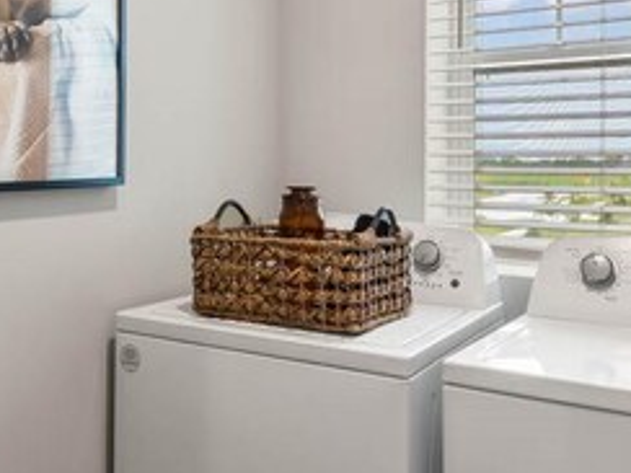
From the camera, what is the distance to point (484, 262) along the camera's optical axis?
68.4 inches

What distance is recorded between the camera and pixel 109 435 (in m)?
1.69

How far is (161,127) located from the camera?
5.92 feet

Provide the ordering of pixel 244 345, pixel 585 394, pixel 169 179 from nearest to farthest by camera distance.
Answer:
pixel 585 394, pixel 244 345, pixel 169 179

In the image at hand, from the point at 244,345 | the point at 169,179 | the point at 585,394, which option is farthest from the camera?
the point at 169,179

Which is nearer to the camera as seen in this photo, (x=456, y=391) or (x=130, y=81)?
(x=456, y=391)

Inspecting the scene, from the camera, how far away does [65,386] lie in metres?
1.58

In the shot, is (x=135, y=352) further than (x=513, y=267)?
No

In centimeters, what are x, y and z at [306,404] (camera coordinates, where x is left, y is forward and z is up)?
(2, 140, -30)

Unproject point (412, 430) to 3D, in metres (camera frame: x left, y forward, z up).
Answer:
(-0.16, 1.31, -0.32)

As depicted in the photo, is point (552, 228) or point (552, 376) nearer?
point (552, 376)

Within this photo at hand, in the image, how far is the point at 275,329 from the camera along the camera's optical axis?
149 centimetres

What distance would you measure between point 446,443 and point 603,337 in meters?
0.42

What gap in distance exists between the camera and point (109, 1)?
161cm

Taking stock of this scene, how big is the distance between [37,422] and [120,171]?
0.54 meters

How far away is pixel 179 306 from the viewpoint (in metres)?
1.71

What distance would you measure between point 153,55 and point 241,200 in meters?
0.49

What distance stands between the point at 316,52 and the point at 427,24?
330 mm

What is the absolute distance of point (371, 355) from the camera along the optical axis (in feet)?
4.38

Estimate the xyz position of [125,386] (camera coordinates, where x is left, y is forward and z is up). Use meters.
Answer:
(0.40, 1.62, -0.31)

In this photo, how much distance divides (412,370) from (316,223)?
1.40 ft

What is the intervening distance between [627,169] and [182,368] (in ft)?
3.60

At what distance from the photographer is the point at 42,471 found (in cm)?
154
